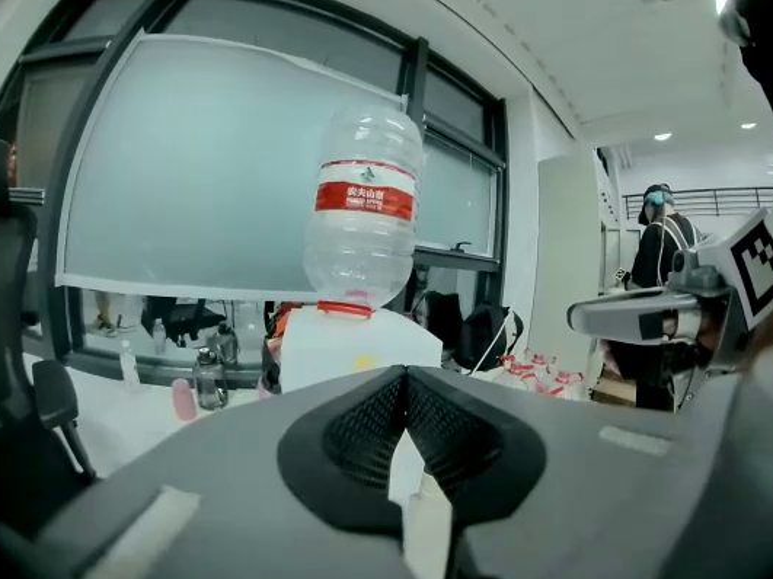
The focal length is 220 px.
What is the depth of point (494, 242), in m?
1.554
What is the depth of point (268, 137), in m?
0.792
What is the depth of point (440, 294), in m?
1.608
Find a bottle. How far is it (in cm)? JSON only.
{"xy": [360, 208], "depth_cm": 37.8}
